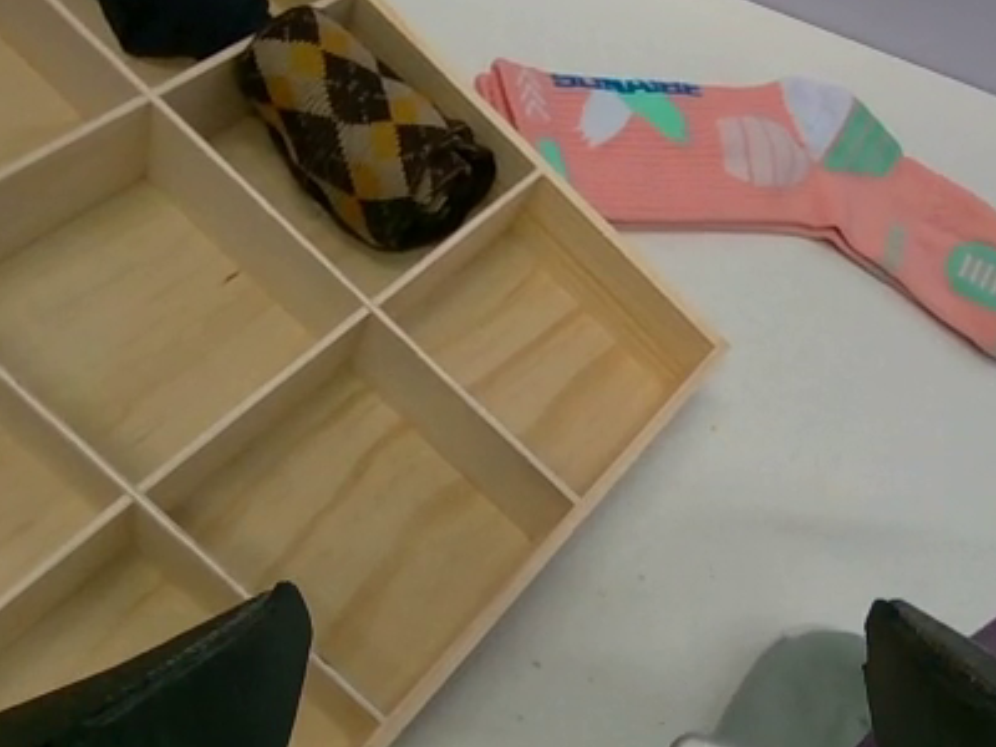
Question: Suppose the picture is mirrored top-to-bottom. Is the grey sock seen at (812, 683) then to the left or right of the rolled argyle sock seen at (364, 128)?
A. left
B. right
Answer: B. right

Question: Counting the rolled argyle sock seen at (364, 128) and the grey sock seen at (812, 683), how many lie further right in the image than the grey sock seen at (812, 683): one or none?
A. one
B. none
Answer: B. none

